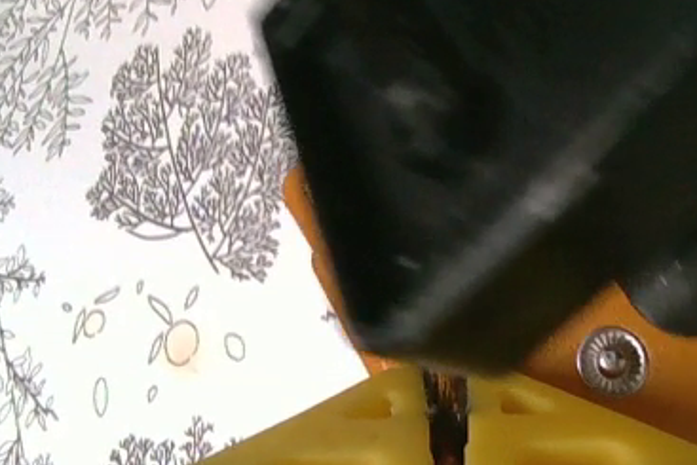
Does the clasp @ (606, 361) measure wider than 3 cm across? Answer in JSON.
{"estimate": false}
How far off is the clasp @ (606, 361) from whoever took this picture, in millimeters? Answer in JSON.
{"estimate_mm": 109}
